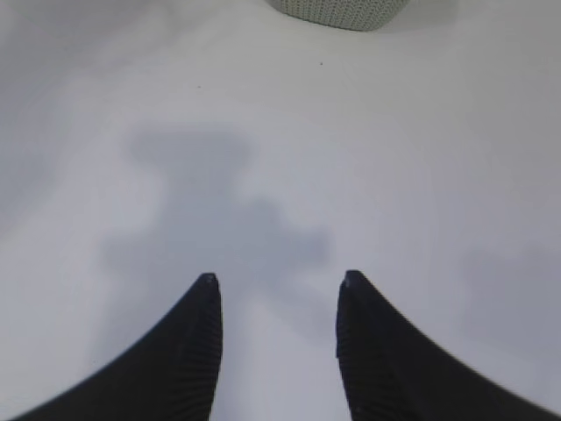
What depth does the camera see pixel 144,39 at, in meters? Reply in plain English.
Looking through the camera, pixel 144,39 is about 0.382m away.
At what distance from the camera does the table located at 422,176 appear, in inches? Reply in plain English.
The range from the camera to the table located at 422,176 is 14.0in.
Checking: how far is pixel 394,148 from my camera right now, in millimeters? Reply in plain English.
Looking through the camera, pixel 394,148 is about 362mm away.
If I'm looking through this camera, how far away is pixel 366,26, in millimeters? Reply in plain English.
The distance between the lens and pixel 366,26 is 386mm.
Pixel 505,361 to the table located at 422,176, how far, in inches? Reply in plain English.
The table located at 422,176 lies at a distance from pixel 505,361 of about 5.9in.
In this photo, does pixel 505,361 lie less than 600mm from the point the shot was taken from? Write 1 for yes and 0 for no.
1
